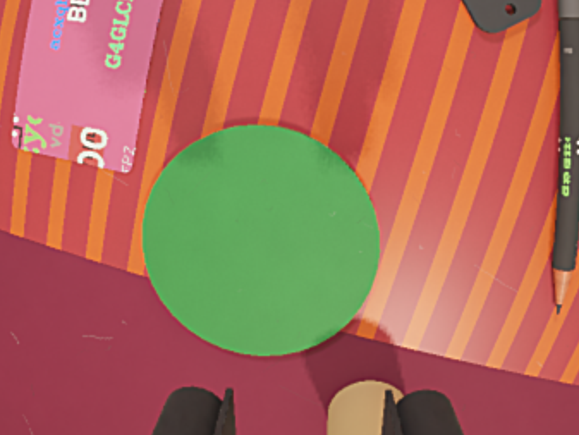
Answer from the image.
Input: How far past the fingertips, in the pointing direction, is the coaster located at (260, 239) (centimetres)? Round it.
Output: Approx. 9 centimeters.
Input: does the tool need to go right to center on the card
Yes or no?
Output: No
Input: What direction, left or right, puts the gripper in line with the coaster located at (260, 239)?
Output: The coaster located at (260, 239)? left.
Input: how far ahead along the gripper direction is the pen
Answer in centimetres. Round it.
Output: The pen: 8 centimeters.
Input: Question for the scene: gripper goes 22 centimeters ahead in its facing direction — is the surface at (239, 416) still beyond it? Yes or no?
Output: No
